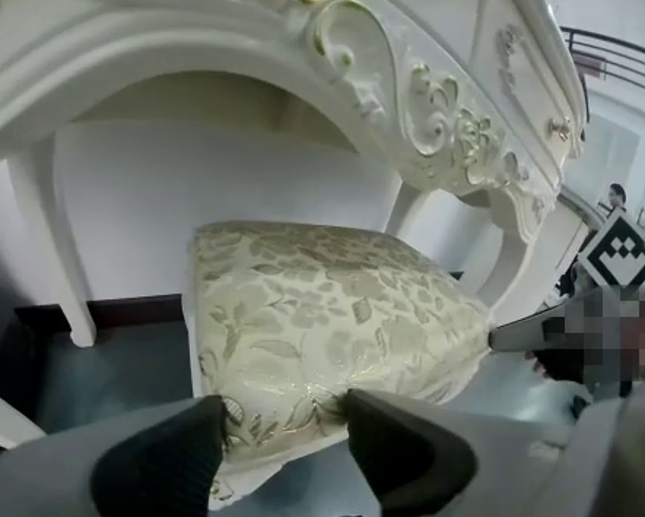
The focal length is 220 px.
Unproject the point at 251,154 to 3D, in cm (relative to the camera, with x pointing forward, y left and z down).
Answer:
(45.4, 14.9, -23.6)

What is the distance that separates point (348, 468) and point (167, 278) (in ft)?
2.113

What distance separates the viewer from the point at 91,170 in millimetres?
278

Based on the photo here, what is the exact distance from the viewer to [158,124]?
321mm

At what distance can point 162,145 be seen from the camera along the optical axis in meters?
0.345

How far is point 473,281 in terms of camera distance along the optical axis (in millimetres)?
980

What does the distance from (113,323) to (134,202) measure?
37.0 centimetres

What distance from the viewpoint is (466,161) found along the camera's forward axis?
15.9 centimetres

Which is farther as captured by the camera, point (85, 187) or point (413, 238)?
point (413, 238)

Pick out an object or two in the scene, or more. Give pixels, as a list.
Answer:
- stool (331, 308)
- white carved dressing table (242, 24)

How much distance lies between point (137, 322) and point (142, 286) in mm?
125

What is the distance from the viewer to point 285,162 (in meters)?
0.506

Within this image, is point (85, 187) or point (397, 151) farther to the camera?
point (85, 187)

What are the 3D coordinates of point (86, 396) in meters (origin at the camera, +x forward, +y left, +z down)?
(0.257, 0.518, 0.300)

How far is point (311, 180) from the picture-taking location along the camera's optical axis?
0.567 metres

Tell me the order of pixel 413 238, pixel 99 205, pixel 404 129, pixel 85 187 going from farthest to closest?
1. pixel 413 238
2. pixel 99 205
3. pixel 85 187
4. pixel 404 129

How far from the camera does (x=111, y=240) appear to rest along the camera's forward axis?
14.23 inches
